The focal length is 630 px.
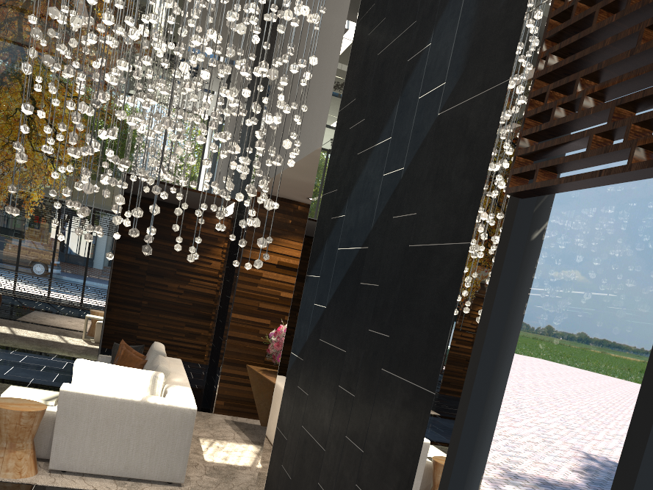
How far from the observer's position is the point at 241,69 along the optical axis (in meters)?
2.74

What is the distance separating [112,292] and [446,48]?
9.80 meters

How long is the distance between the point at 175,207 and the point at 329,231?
8228mm

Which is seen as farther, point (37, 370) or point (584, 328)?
point (37, 370)

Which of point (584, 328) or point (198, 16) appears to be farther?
point (198, 16)

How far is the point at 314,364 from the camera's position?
3.89 m

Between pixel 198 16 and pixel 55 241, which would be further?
pixel 55 241

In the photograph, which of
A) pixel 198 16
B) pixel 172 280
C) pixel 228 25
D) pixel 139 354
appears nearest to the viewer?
pixel 198 16

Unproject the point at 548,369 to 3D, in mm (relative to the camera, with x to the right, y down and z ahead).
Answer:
(605, 334, 1698)

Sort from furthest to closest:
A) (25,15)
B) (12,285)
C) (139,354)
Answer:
(12,285), (25,15), (139,354)

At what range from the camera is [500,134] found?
2.33 meters

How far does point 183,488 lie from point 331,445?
7.06 feet

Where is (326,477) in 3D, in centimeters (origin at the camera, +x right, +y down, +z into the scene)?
(0, 122, 320)

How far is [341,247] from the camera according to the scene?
388cm

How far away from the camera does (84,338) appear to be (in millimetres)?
8705

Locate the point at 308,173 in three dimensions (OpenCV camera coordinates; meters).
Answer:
(-0.17, -0.63, 6.12)

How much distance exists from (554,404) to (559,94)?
0.85 metres

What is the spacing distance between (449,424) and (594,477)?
2.43 feet

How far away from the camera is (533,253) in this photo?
1.93 metres

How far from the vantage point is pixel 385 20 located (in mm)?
4032

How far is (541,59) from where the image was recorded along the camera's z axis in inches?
78.1

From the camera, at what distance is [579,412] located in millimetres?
1530

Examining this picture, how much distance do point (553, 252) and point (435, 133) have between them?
119 centimetres
